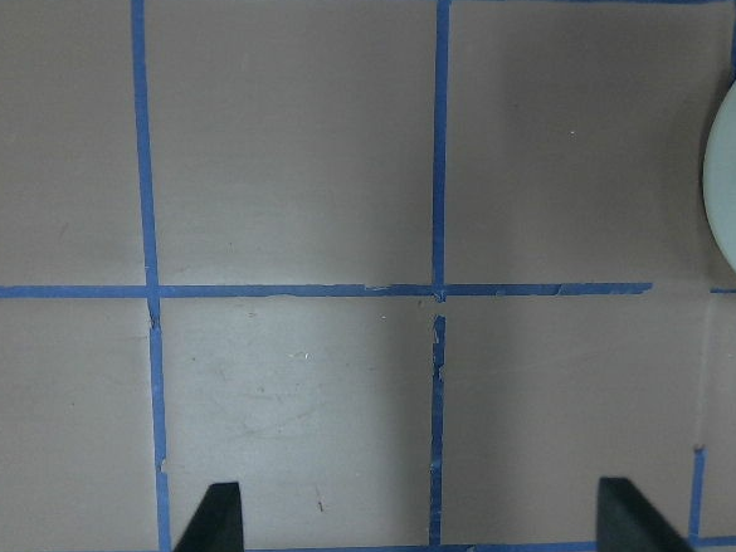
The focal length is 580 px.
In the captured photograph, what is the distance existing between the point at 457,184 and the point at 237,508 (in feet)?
1.248

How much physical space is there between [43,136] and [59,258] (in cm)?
9.7

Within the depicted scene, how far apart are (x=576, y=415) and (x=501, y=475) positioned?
0.281ft

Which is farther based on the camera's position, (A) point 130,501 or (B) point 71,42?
(A) point 130,501

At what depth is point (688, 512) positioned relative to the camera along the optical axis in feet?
1.735

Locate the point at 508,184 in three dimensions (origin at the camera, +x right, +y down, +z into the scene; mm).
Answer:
(116, -76, 483)

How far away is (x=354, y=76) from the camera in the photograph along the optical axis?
18.38 inches

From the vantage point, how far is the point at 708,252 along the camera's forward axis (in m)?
0.497

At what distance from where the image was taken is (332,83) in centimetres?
46.7

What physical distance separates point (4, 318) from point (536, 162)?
1.500 feet

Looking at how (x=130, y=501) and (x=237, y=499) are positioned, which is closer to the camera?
(x=237, y=499)

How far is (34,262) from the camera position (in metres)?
0.476

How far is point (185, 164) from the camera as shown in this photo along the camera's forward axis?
0.471 m

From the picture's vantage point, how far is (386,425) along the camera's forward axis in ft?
1.659

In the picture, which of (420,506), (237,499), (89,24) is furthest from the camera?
(420,506)

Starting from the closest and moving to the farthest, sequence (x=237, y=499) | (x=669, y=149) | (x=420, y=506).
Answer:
(x=237, y=499) → (x=669, y=149) → (x=420, y=506)

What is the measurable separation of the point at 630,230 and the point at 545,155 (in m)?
0.098

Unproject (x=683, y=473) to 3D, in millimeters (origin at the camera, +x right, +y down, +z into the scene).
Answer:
(286, 179, 524)

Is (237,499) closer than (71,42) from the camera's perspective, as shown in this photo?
Yes

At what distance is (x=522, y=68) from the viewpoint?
471 mm

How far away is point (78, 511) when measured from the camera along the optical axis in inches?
19.90

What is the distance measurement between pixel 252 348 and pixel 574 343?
0.276 metres

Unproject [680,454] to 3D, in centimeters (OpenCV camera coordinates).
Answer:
(28.1, 16.1, 52.1)
